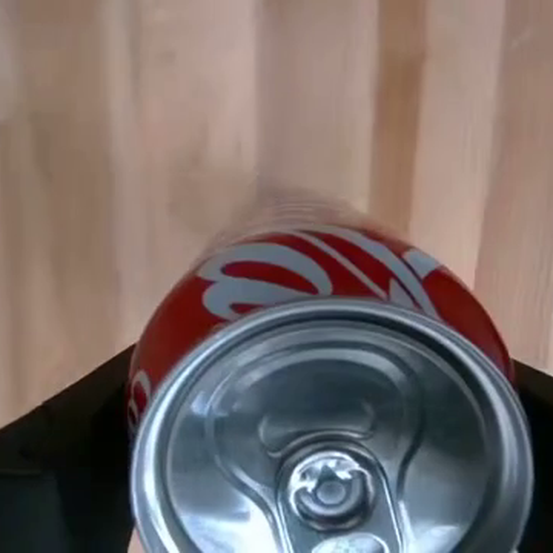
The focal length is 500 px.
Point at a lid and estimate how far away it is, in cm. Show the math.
Location: (332, 440)
Endpoints: (142, 425), (524, 425)
Size in the image = 524 - 142 = 382 px
Physical size ≈ 5.2 cm
Depth = focal length × physical size / size in the image = 500 × 5.2 / 382 = 6.8 cm
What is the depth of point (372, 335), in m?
0.066
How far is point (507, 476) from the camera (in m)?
0.069
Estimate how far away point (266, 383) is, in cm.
6.7
